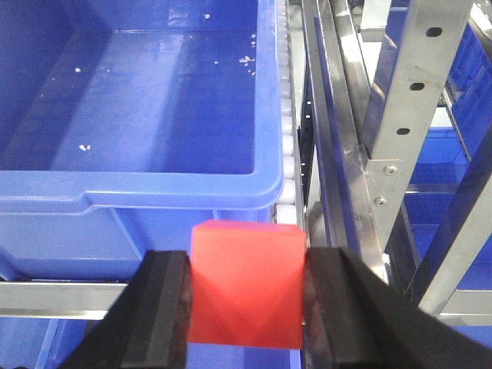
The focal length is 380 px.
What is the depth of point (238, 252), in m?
0.11
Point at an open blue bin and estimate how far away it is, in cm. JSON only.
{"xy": [265, 164], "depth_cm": 24.2}
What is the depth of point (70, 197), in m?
0.23
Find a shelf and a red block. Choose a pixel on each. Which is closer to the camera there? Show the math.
Shelf: pixel (361, 164), depth ≈ 42.3 cm
Red block: pixel (247, 282), depth ≈ 11.1 cm
Depths: 11.1 < 42.3
Answer: red block
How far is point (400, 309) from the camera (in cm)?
8.1
